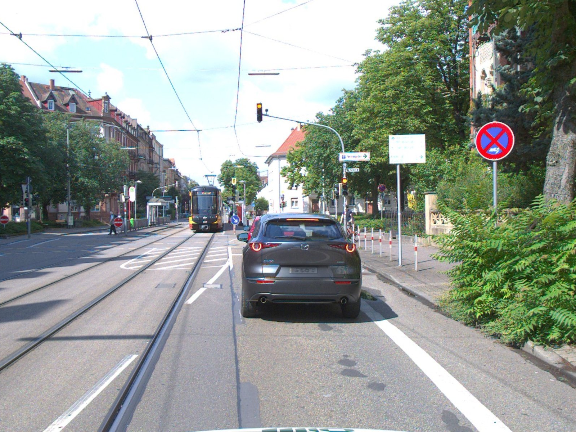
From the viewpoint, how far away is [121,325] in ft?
26.1

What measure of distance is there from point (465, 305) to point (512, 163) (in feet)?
26.3

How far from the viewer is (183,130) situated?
30.8 meters

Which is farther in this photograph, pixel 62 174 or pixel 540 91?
pixel 62 174

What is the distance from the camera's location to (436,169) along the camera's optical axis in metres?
23.1

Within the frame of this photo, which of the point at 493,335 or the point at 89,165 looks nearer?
the point at 493,335

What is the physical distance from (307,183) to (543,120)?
223 ft

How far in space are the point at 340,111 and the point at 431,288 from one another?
3508cm

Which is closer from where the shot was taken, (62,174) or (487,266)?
(487,266)

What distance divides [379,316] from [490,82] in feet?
31.2

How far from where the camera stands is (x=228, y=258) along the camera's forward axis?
19987 mm

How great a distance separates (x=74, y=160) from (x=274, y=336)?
54.7 metres

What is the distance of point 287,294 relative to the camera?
807 cm

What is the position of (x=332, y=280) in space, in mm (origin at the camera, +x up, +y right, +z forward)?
(-852, 623, 8079)

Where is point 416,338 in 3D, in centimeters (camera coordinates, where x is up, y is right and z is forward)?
(-148, 162, 737)

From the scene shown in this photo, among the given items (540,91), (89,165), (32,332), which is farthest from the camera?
(89,165)

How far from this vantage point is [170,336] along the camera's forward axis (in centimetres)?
727

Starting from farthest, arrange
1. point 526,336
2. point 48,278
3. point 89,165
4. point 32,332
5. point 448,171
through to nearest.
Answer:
1. point 89,165
2. point 448,171
3. point 48,278
4. point 32,332
5. point 526,336

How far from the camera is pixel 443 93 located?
35.2 metres

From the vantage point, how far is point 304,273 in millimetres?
8208

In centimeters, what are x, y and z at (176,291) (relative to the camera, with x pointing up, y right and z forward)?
(-140, -218, 1128)

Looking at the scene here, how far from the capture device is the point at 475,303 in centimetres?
863

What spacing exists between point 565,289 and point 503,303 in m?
1.24
